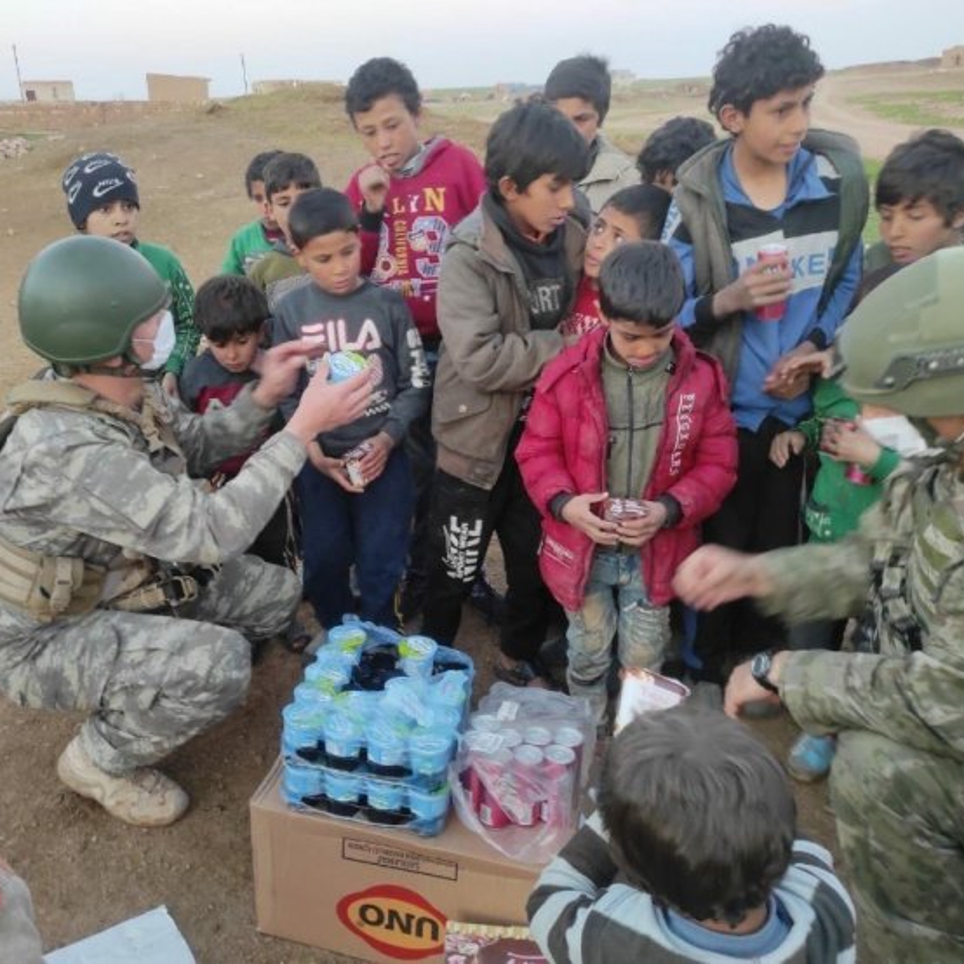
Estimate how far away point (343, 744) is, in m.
2.77
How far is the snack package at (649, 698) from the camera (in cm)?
246.1
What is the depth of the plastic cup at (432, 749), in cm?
271.9
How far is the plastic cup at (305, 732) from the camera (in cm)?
281.2
